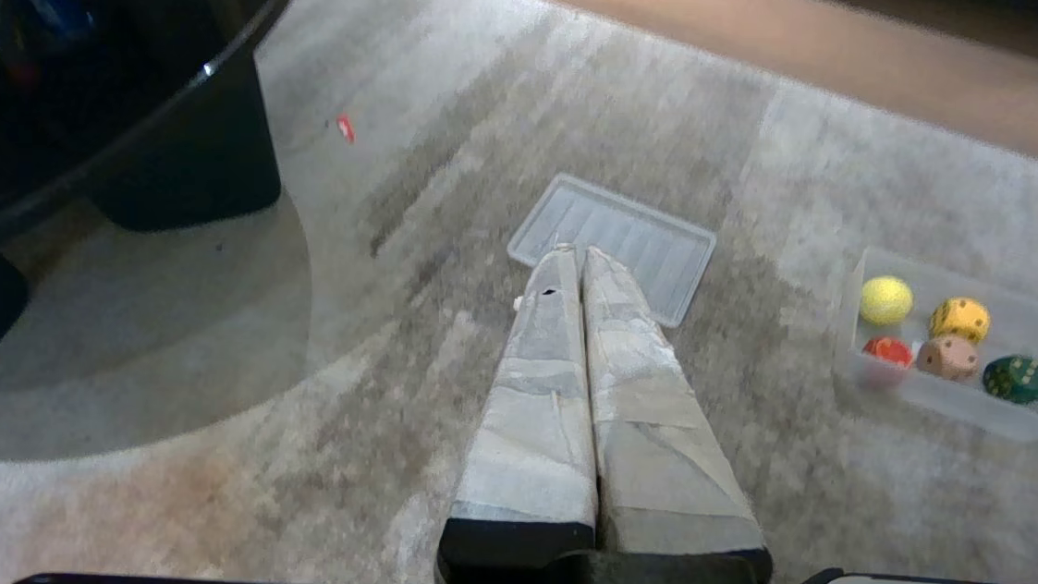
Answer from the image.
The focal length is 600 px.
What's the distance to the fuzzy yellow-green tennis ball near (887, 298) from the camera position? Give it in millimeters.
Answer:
798
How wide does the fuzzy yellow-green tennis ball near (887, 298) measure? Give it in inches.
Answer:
2.5
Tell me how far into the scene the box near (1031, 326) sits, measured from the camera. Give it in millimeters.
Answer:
808
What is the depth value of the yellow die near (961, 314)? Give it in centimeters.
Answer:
78.8
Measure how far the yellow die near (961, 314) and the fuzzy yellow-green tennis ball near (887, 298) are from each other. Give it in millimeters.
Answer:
96
